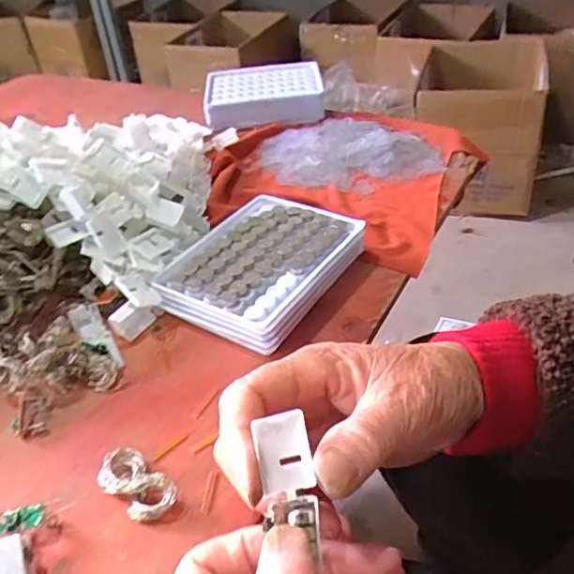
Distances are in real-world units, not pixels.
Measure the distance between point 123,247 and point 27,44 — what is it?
2.53 metres

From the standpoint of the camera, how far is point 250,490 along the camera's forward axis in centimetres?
19.0

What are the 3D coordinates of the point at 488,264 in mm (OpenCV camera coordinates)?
(475, -52, 1298)

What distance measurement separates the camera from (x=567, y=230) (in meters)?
1.29

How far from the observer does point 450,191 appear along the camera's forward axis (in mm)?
491

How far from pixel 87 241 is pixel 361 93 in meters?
1.37

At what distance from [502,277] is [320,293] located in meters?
1.03

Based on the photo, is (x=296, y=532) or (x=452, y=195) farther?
(x=452, y=195)

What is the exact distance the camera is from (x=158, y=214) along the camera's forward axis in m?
0.38

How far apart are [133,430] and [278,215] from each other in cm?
18.8

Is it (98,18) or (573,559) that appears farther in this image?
(98,18)

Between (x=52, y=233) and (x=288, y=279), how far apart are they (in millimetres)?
160

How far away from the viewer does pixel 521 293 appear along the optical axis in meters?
1.28

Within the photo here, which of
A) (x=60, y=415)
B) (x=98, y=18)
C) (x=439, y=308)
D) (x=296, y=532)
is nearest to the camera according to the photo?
(x=296, y=532)

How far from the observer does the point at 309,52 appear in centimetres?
191.4

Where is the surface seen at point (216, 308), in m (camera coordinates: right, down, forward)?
(-0.043, 0.013, 0.336)

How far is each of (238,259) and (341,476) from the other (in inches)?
8.12

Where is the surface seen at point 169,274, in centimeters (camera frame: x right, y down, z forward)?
(-7.8, -0.8, 36.4)

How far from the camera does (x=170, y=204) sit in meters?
0.39

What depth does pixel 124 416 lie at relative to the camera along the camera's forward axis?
1.006ft

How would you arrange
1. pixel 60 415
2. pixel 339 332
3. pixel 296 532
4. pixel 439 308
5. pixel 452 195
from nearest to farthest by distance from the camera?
1. pixel 296 532
2. pixel 60 415
3. pixel 339 332
4. pixel 452 195
5. pixel 439 308

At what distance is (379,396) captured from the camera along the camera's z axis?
0.23 m

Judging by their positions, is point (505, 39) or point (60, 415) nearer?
point (60, 415)
